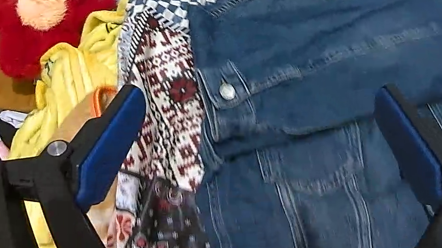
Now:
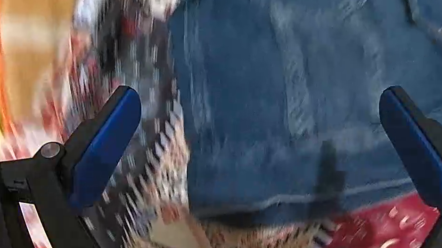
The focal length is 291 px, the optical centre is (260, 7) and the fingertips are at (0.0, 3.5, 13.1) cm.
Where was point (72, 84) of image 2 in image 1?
out of view
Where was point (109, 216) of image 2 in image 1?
out of view
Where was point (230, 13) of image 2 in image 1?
[245, 192]
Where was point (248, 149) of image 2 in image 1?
out of view
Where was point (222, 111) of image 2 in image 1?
out of view
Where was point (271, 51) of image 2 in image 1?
[282, 224]
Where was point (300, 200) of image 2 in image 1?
out of view
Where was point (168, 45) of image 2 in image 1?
[198, 215]
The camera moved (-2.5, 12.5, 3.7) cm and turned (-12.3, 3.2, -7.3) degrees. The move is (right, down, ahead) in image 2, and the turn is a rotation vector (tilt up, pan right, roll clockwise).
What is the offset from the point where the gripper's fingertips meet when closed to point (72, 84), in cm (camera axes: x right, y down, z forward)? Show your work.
Same point in image 1: out of view, so can't triangulate
Depth by eye ≈ 19.2 cm
Right of the camera ≈ -15.1 cm
Down from the camera ≈ 6.2 cm
From the fingertips = (right, down, depth) - fingertips = (-15.1, 6.2, 19.2) - (0.0, 3.5, 13.1) = (-15.1, 2.7, 6.1) cm
Between the fingers? no
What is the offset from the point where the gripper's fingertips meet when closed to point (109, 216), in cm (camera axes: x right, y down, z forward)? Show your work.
Same point in image 1: out of view, so can't triangulate
Depth by eye ≈ 15.4 cm
Right of the camera ≈ -11.4 cm
Down from the camera ≈ 15.8 cm
From the fingertips = (right, down, depth) - fingertips = (-11.4, 15.8, 15.4) - (0.0, 3.5, 13.1) = (-11.4, 12.3, 2.3) cm
Between the fingers? no
